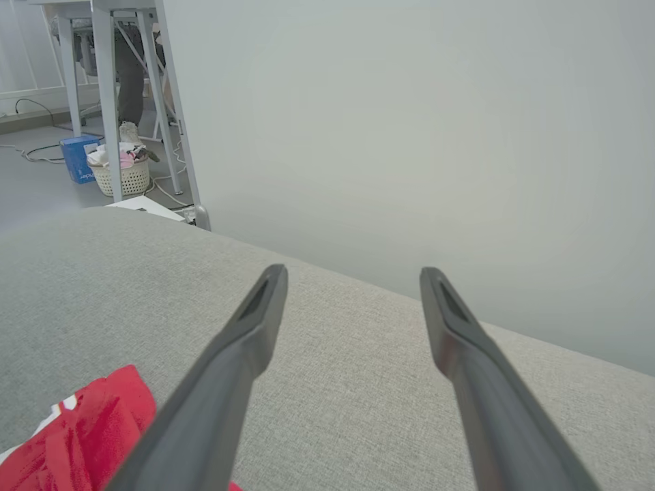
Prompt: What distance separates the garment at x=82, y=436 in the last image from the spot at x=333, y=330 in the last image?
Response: roughly 21.9 cm

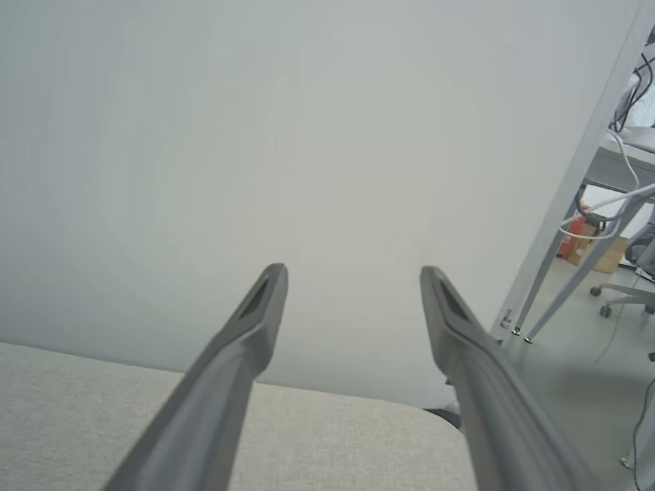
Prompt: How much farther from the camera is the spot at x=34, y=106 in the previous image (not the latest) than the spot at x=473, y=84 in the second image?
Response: 217.2 cm

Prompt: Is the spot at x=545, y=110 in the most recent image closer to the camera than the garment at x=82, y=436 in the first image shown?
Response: no

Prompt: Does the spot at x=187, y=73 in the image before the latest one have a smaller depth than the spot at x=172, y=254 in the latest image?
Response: no

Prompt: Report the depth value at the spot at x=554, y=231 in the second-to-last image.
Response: roughly 45.5 cm

